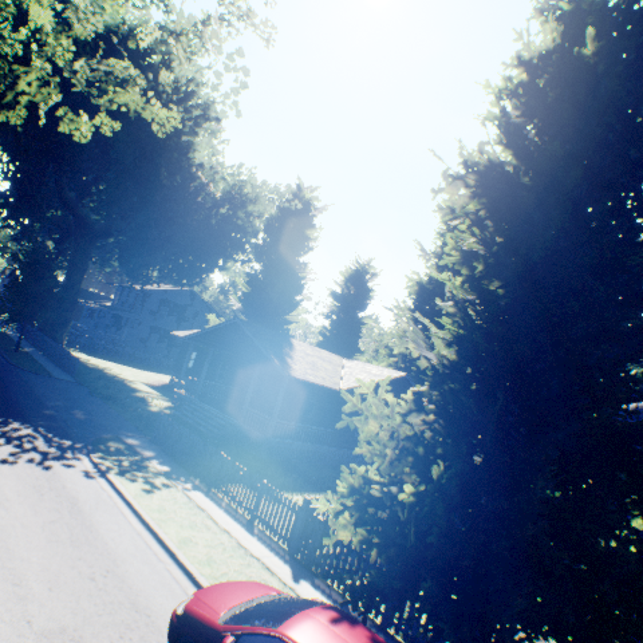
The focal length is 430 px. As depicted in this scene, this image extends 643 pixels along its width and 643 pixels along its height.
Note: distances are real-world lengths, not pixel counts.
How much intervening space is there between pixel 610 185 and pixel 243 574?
11719 mm

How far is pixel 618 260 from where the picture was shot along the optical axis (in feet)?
26.5

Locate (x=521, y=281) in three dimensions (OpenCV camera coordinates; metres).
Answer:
(3.62, -0.74, 8.11)

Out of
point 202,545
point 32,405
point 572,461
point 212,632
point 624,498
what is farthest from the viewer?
point 32,405

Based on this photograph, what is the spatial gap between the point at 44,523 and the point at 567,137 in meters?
13.7

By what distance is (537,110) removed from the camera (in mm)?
9173

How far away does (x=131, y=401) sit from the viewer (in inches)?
1003

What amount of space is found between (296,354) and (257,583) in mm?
18341

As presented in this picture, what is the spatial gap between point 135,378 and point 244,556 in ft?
91.7

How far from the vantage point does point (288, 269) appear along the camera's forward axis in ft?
120

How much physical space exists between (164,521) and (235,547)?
6.51 feet

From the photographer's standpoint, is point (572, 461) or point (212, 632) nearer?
point (212, 632)

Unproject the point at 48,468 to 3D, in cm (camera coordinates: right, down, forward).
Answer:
(-809, 432, 1220)

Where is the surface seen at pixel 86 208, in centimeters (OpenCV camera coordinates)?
(-2246, -1080, 3892)

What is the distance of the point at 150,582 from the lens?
861 cm

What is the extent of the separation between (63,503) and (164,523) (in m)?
2.55

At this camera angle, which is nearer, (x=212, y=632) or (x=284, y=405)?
(x=212, y=632)

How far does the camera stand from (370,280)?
45.3 m

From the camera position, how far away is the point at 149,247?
36.1 m

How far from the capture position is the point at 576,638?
24.8 ft

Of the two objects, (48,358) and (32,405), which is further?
(48,358)

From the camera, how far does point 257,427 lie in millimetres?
22771

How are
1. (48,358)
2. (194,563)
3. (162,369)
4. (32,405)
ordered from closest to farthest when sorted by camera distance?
1. (194,563)
2. (32,405)
3. (48,358)
4. (162,369)
